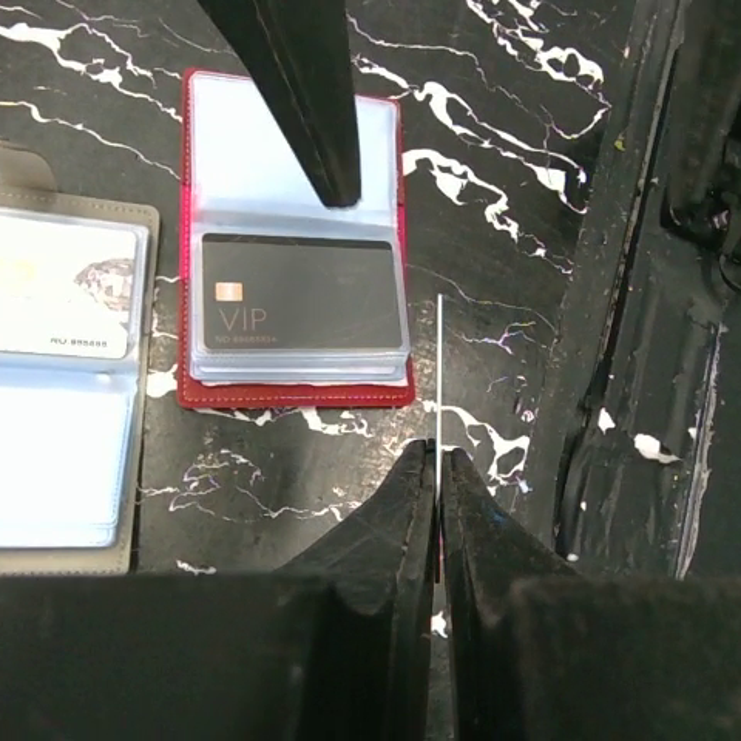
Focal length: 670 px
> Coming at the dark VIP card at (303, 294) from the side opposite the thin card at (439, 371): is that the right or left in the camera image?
Left.
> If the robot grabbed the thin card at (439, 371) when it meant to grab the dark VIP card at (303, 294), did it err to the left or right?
Right.
